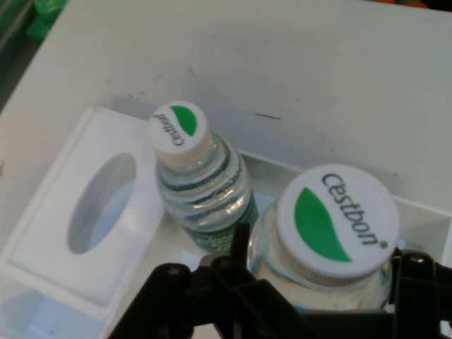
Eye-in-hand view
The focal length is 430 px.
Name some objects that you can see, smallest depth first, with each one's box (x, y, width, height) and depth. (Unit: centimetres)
- white tissue box organizer: [0, 108, 452, 231], 41.5 cm
- green plastic bag: [27, 0, 40, 41], 65.1 cm

